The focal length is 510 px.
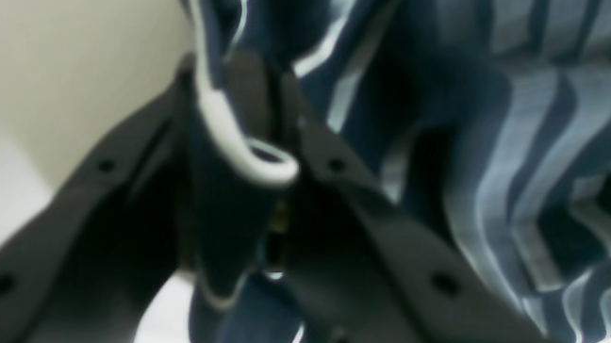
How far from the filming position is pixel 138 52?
137 millimetres

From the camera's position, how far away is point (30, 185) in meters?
0.13

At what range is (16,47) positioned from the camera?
12.1cm

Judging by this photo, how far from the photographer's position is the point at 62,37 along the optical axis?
0.415 feet

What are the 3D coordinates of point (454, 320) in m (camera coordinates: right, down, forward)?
(0.016, 0.017, 0.063)

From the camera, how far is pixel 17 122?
0.12 meters

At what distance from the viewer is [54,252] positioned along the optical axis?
0.07 metres

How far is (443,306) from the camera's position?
65 mm

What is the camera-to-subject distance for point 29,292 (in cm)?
5.9

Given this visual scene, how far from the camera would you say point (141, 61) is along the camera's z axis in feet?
0.45
